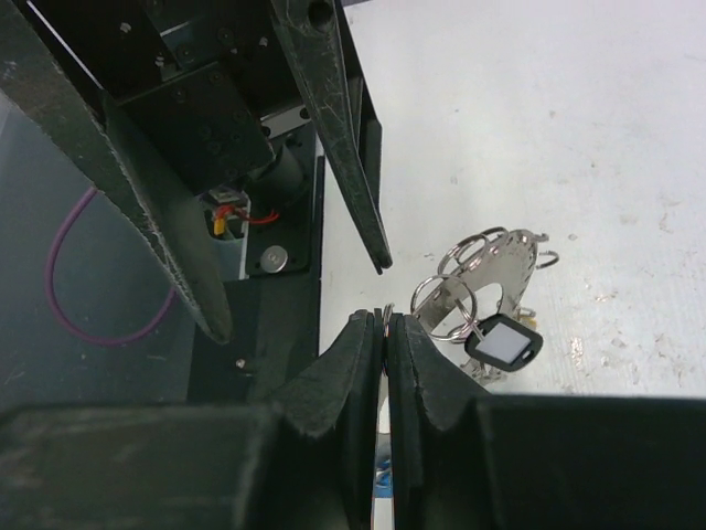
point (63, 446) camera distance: 0.033 meters
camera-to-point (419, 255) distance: 0.453 meters
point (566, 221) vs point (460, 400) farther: point (566, 221)
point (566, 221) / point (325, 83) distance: 0.339 meters
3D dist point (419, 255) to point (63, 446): 0.429 meters
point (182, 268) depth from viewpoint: 0.153 meters
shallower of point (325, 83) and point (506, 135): point (325, 83)
